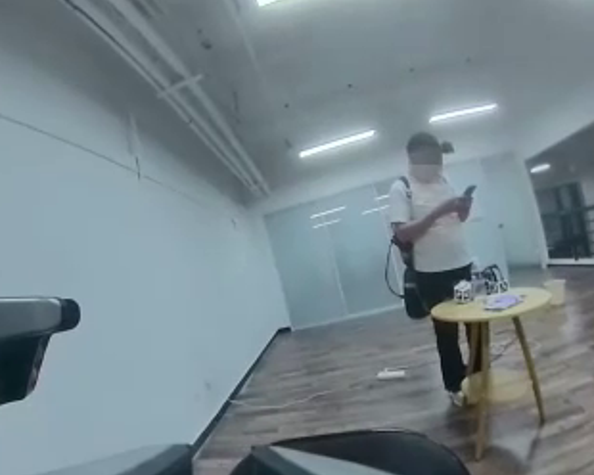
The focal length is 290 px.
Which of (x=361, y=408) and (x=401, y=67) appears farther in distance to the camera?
(x=401, y=67)

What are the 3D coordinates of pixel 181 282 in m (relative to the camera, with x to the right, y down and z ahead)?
(-0.895, 0.335, 2.094)

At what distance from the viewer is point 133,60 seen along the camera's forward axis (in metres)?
1.60

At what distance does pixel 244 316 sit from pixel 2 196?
2918mm

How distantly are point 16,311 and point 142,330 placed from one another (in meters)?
1.54

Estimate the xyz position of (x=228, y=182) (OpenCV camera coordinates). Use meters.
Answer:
(-1.021, -0.867, 4.426)

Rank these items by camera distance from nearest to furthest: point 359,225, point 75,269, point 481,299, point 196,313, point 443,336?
1. point 75,269
2. point 481,299
3. point 443,336
4. point 196,313
5. point 359,225

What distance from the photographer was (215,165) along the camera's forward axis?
4019 millimetres

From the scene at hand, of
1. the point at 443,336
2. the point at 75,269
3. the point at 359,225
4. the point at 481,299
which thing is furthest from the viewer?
the point at 359,225

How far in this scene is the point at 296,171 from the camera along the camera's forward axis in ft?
18.19

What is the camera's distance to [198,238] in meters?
2.68

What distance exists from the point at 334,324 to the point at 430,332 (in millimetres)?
1975

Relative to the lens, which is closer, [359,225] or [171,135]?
[171,135]

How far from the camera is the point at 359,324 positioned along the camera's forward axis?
184.51 inches

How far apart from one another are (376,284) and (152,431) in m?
4.73

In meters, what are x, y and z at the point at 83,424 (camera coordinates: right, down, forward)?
(-0.857, 0.752, 0.798)

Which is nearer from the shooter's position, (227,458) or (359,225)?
(227,458)

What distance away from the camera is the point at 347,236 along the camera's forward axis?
544.1cm

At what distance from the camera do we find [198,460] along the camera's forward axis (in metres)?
1.40

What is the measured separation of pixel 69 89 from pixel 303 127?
424.9cm

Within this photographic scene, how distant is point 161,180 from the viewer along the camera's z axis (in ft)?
7.43

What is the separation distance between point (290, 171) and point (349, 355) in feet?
11.74

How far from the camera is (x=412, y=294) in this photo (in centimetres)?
187.5
